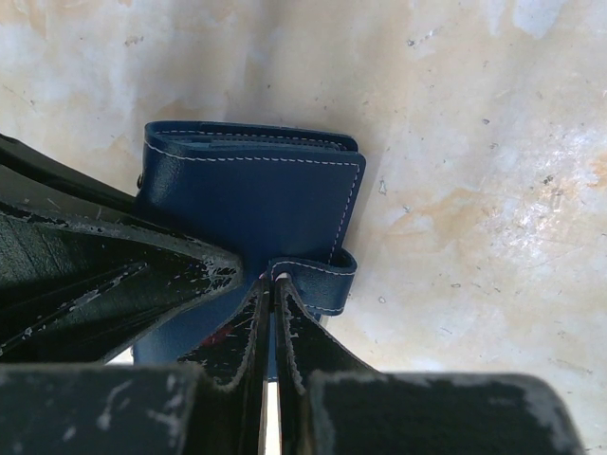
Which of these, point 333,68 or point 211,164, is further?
point 333,68

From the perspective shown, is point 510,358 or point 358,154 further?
point 510,358

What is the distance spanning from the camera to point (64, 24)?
0.165 meters

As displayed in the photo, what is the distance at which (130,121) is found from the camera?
0.171 meters

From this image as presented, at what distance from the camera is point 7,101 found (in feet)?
0.602

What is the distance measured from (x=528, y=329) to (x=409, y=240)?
5.6 centimetres

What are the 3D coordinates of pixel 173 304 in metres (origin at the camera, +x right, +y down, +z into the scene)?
(-0.042, 0.025, 0.130)

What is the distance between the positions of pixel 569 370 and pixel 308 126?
13.5 cm

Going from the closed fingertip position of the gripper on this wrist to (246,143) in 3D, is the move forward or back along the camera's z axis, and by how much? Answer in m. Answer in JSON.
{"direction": "back", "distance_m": 0.025}

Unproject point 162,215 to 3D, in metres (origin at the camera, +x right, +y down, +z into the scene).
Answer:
(-0.042, -0.004, 0.120)

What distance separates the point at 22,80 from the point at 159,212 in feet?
0.395

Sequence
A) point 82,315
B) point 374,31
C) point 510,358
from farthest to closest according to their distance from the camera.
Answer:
point 510,358, point 374,31, point 82,315

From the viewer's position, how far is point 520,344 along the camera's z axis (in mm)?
160

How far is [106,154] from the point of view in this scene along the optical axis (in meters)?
0.179

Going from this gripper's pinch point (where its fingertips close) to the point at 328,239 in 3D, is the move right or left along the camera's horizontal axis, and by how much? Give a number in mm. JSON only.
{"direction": "right", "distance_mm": 20}

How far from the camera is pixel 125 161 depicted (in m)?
0.178

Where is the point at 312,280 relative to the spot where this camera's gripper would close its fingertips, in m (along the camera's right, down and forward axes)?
(0.014, -0.002, 0.002)

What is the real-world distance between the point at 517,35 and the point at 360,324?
0.118m

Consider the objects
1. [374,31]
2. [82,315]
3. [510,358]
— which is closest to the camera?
[82,315]

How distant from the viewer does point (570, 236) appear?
14.4cm

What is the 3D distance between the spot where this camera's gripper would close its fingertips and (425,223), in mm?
61

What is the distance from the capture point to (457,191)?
0.148 metres

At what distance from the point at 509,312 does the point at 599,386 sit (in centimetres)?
4.4

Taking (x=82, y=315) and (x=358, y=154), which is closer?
(x=82, y=315)

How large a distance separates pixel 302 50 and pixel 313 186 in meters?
0.050

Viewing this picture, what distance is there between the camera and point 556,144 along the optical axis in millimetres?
136

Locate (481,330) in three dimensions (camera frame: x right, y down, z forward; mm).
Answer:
(69, 40, 162)
